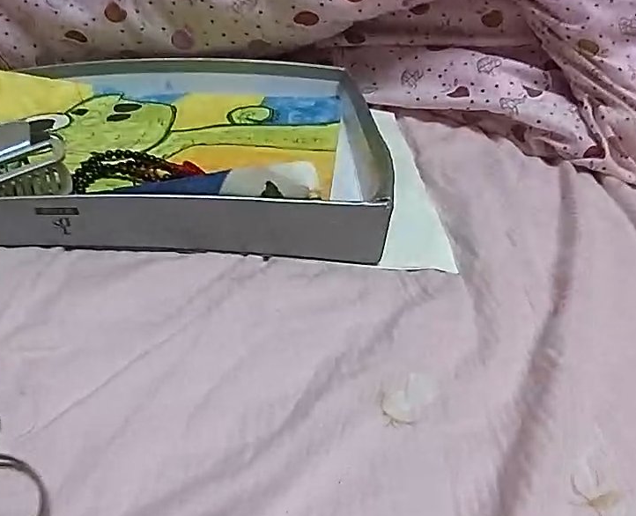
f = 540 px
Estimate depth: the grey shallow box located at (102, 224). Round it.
Approximately 25 centimetres.

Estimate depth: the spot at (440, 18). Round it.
Approximately 47 centimetres.

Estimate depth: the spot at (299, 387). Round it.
Approximately 20 centimetres.

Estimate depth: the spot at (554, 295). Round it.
Approximately 26 centimetres.

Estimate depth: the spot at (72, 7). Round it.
Approximately 41 centimetres.

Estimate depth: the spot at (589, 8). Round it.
Approximately 38 centimetres.

